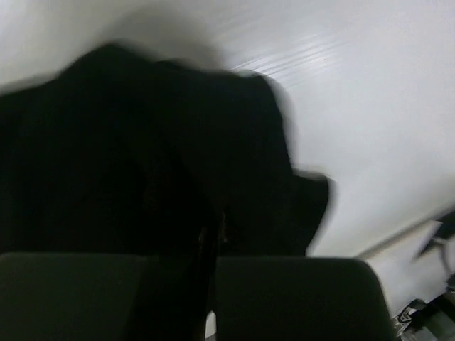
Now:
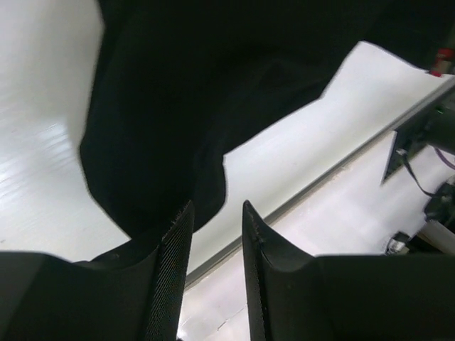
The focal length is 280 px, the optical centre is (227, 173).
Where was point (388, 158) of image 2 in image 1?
[423, 243]
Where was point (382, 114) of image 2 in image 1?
[427, 205]
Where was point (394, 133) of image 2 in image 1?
[436, 222]
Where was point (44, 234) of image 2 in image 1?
hidden
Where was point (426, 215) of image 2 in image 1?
[448, 285]
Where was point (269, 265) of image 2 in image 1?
on the gripper
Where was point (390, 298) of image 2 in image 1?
on the gripper
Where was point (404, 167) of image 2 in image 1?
[437, 248]
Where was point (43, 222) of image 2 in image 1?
hidden
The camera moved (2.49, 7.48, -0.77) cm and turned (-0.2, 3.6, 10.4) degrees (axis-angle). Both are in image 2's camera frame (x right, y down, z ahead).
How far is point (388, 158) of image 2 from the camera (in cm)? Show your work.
Same point in image 1: (423, 243)
Lens distortion: small
Corrected for the turn = (423, 243) rotated by (0.2, -3.6, -10.4) degrees = (407, 206)
Parallax in y = 206 - 158 = 48 px
Pixels from centre = 206 - 173 = 33 px
Depth = (focal length * move down - pixels from centre * move ahead) / parallax = (280 * 7.48 - 33 * (-0.77)) / 48 = (2094.4 - (-25.41)) / 48 = 2119.81 / 48 = 44.2 cm
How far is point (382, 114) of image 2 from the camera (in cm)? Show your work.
Same point in image 1: (427, 205)
Lens distortion: small
Corrected for the turn = (427, 205) rotated by (0.2, -3.6, -10.4) degrees = (404, 169)
Parallax in y = 169 - 114 = 55 px
Pixels from centre = 169 - 173 = -4 px
Depth = (focal length * move down - pixels from centre * move ahead) / parallax = (280 * 7.48 - (-4) * (-0.77)) / 55 = (2094.4 - 3.08) / 55 = 2091.32 / 55 = 38.0 cm
